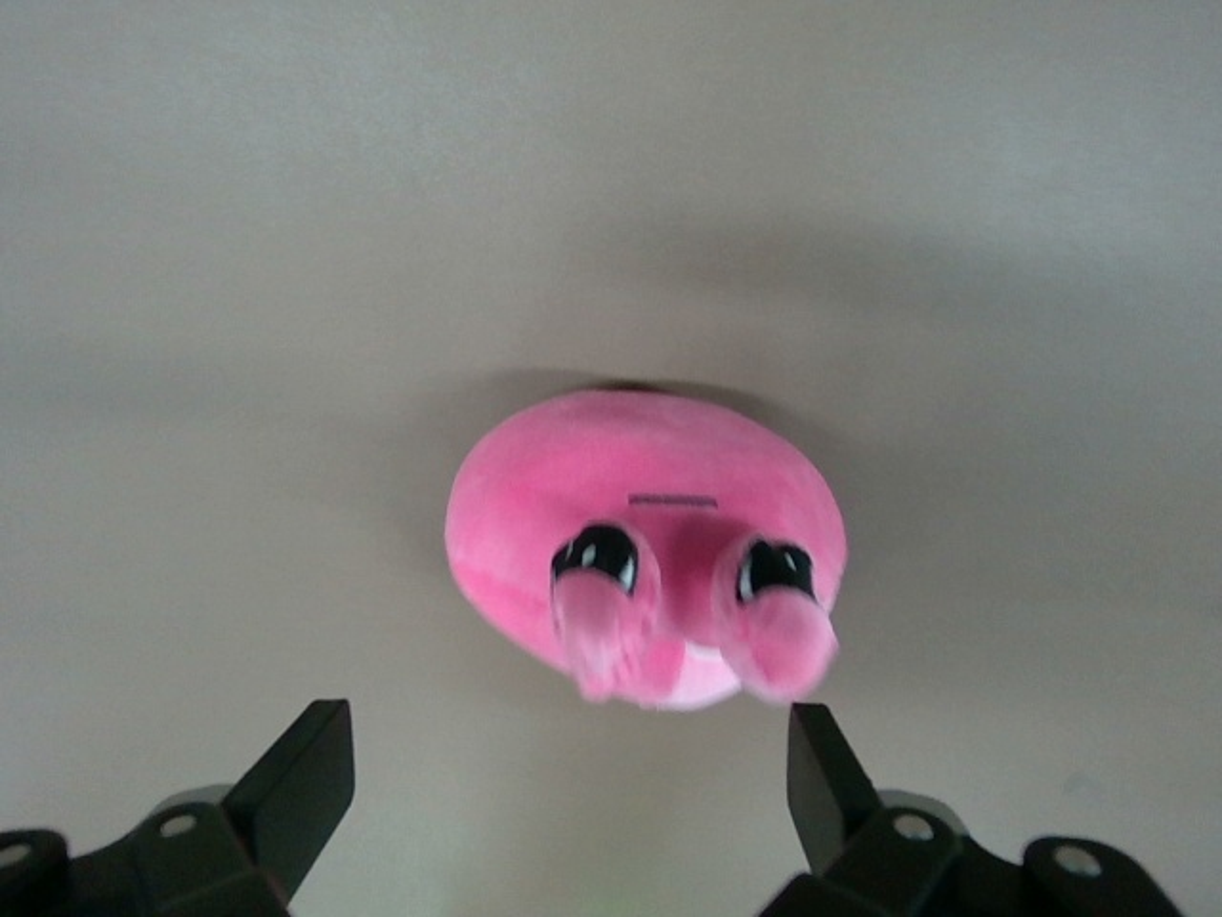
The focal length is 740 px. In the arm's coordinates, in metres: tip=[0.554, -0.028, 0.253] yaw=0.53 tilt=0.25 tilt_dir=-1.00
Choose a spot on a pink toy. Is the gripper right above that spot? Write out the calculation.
Pink toy: at (642, 535)
Where the gripper would land: (583, 552)
Error right in the image ≈ 0.022 m
Error up in the image ≈ -0.002 m
Image right, in the arm's axes = (cos(yaw), sin(yaw)) = (cos(0.53), sin(0.53)) = (0.863, 0.506)
Image up, in the arm's axes = (-sin(yaw), cos(yaw)) = (-0.506, 0.863)
Move = error right * image right + error up * image up = 0.022 * (0.863, 0.506) + (-0.002) * (-0.506, 0.863) = (0.020, 0.009) m
Target = tip + move = (0.554, -0.028) + (0.020, 0.009) = (0.574, -0.019) m
Distance to move = sqrt(0.020^2 + 0.009^2) = 0.022 m
Lined up (within 0.02 m)? 0.022 >= 0.02, so no
